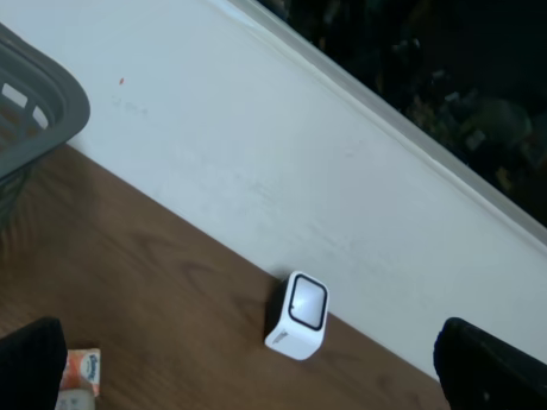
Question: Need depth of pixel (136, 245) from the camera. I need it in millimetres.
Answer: 619

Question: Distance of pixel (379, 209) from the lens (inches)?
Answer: 26.1

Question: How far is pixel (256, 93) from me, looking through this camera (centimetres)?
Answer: 58.0

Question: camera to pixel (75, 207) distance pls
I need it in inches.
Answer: 23.4

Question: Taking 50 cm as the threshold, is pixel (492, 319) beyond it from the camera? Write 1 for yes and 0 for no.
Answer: 1

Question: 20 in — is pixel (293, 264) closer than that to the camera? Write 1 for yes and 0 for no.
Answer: 0

